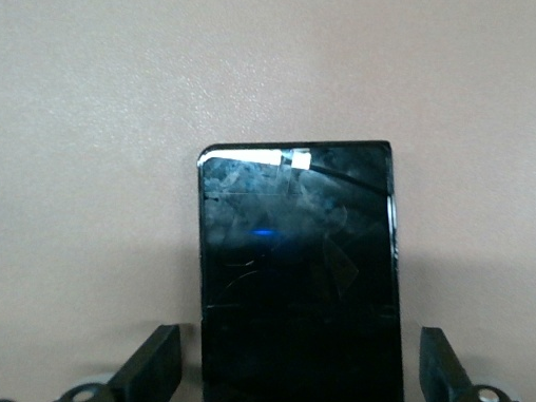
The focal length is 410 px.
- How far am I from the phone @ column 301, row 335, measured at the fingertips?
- 3 centimeters
